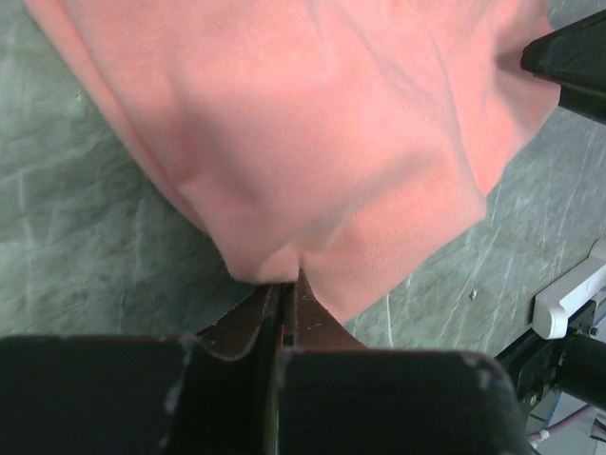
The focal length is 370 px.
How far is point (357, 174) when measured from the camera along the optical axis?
0.130 m

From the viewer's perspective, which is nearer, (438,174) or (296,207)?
(296,207)

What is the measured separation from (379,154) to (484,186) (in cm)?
10.1

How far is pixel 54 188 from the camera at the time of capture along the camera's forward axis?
0.102 meters

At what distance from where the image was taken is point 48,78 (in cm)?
9.7

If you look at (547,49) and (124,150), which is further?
(547,49)

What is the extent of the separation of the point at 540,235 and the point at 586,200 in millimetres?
106

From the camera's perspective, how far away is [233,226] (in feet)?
0.390

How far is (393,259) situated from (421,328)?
0.328ft

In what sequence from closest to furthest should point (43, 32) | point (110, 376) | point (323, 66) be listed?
1. point (110, 376)
2. point (43, 32)
3. point (323, 66)

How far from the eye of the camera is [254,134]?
0.369 ft

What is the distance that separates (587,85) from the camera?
163 millimetres

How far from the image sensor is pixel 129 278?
0.390 ft

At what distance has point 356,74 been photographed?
131 millimetres

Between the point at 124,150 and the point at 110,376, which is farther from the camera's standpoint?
the point at 124,150

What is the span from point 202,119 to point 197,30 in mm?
24

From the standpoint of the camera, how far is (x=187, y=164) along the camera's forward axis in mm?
113

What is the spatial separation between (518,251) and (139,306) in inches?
11.30

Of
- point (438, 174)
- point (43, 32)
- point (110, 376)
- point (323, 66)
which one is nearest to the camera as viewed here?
point (110, 376)

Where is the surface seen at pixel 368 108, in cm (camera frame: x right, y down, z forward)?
(2.3, -4.2, 13.2)

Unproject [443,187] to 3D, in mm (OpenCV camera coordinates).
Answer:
(58, -17, 153)

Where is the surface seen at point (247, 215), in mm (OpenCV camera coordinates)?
(-18, -4, 119)

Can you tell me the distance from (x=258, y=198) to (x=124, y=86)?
0.160ft
